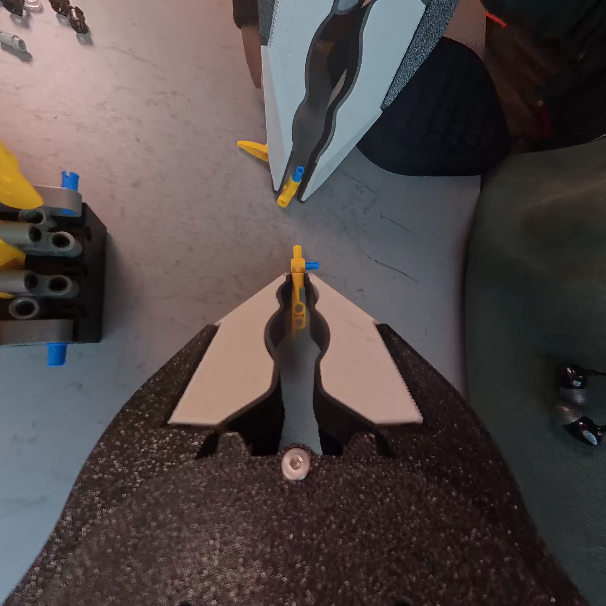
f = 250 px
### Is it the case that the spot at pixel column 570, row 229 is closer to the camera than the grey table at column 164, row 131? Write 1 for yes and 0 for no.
0

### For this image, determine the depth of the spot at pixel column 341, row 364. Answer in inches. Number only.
3.2

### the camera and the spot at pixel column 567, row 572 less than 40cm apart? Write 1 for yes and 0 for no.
1

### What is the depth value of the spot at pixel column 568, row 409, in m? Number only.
0.152

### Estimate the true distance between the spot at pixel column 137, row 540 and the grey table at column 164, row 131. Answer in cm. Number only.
17.8

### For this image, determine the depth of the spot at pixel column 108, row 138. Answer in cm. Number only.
13.3

